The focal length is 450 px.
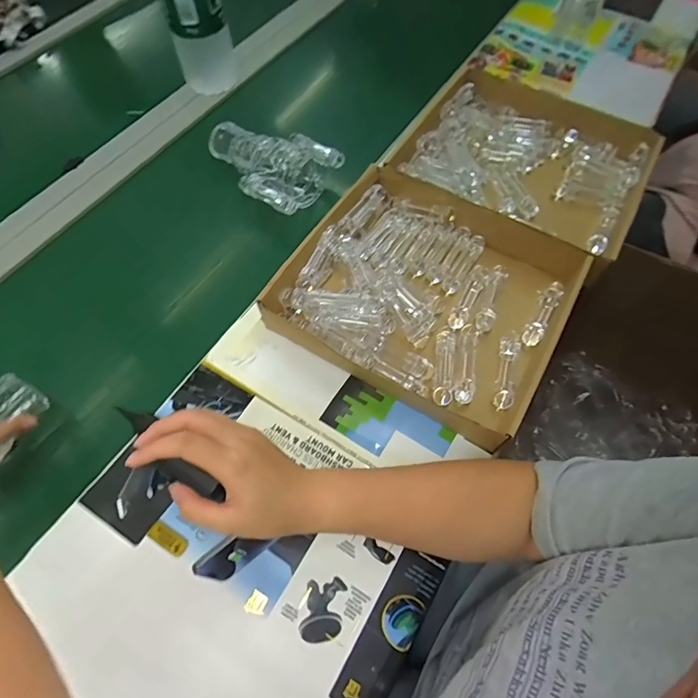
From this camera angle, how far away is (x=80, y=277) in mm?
826

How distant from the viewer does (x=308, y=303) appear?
50.4cm

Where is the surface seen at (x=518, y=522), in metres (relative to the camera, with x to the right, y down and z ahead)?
(0.146, 0.150, 0.387)

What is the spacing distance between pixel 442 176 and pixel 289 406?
0.365 metres

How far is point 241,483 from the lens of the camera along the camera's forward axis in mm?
330

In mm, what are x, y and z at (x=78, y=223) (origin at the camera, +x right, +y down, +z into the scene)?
(-477, -221, 791)

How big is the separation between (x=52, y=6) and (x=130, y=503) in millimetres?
1261

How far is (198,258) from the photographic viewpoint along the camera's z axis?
843mm

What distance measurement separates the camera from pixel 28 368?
2.663ft

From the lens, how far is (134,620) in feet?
1.298

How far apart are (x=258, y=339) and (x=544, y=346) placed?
34.4 centimetres

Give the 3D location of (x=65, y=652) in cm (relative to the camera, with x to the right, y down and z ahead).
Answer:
(-23.6, 25.3, 37.4)

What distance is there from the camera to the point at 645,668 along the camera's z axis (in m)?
0.248

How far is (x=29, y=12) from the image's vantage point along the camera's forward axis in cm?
86.6

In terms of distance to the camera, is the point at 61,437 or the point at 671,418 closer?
the point at 61,437

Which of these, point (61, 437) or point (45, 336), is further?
point (45, 336)

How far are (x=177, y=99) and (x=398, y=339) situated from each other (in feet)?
1.951

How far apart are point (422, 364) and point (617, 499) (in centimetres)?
22.6

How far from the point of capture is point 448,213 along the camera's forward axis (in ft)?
1.945

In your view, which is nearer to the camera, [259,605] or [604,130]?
[259,605]

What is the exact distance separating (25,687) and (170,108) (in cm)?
79.8

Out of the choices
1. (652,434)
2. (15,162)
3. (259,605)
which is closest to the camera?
(259,605)

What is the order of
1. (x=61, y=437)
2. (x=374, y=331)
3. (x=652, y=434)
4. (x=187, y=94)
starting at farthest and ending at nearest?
(x=652, y=434) > (x=187, y=94) > (x=61, y=437) > (x=374, y=331)
